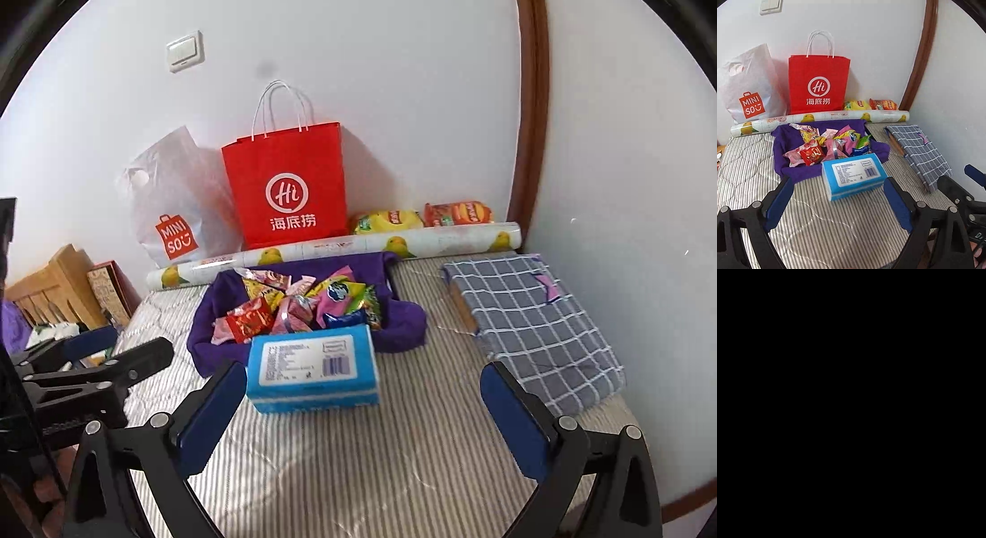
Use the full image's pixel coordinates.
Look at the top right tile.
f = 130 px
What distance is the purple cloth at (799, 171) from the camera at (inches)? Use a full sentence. From the lens, the purple cloth at (799, 171) is about 11.7 in away.
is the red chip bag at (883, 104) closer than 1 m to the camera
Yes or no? Yes
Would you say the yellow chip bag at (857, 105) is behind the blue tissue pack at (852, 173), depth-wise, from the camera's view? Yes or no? Yes
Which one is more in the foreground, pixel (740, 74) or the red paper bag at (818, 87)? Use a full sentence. Measured from the camera, the closer of pixel (740, 74) and the red paper bag at (818, 87) is pixel (740, 74).
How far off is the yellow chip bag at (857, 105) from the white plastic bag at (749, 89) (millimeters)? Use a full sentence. The vector from the white plastic bag at (749, 89) to the yellow chip bag at (857, 105) has a length of 480 mm.
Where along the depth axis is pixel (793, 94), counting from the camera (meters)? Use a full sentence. Pixel (793, 94) lies at roughly 0.432 m from the camera.
